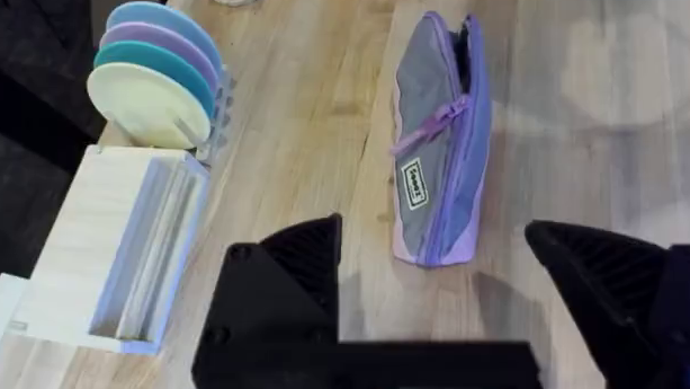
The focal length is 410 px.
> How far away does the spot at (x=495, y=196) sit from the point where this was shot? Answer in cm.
38.2 cm
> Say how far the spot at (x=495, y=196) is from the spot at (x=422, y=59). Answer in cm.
14.3 cm
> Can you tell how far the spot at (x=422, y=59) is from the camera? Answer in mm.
373 mm
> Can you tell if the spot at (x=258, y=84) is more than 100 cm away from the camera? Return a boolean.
false
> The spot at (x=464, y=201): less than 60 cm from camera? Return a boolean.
true
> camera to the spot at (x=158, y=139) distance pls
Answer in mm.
426 mm
